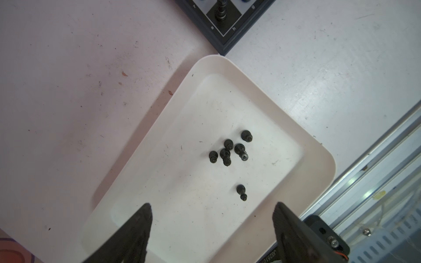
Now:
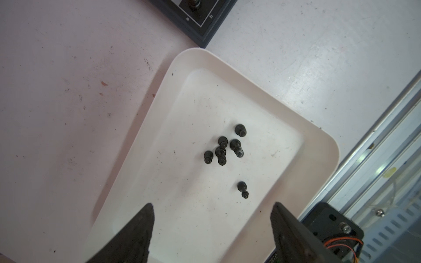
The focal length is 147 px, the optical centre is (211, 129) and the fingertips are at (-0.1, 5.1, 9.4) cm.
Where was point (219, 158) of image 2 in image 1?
[224, 159]
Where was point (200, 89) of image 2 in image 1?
[214, 93]
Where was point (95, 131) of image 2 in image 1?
[108, 117]
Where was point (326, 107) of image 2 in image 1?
[328, 126]
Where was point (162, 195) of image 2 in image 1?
[163, 187]
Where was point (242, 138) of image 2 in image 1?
[247, 144]
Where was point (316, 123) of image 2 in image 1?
[317, 138]
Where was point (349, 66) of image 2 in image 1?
[352, 91]
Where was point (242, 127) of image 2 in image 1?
[248, 133]
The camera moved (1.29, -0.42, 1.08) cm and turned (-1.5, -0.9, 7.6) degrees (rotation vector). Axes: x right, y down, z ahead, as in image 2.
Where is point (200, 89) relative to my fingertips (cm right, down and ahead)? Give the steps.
Same point in image 1: (214, 93)
Lens distortion: small
With the camera's turn undone = (214, 93) rotated by (1.5, 0.9, -7.6) degrees = (211, 89)
Disparity in x = 211 - 200 = 11 px
Pixels from centre = 211 - 211 = 0 px
Depth = (focal length * move right - pixels from centre * move ahead) / disparity = (147 * 1.29 - 0 * 1.08) / 11 = (189.63 - 0) / 11 = 189.63 / 11 = 17.2 cm
Right of the camera ~ -1.3 cm
Down from the camera ~ -4.4 cm
From the fingertips = (right, down, depth) - fingertips = (-1.3, -4.4, 17.2) - (-0.1, 5.1, 9.4) = (-1.2, -9.5, 7.8) cm
Between the fingers? no
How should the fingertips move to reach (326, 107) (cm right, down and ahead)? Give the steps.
Same point in image 1: (328, 126)
Lens distortion: small
With the camera's turn undone = (328, 126) rotated by (1.5, 0.9, -7.6) degrees = (330, 106)
Disparity in x = 330 - 326 = 4 px, too small to triangulate
Depth by eye ~ 17.7 cm
Right of the camera ~ 13.9 cm
Down from the camera ~ -2.5 cm
From the fingertips = (right, down, depth) - fingertips = (13.9, -2.5, 17.7) - (-0.1, 5.1, 9.4) = (14.0, -7.6, 8.3) cm
Between the fingers? no
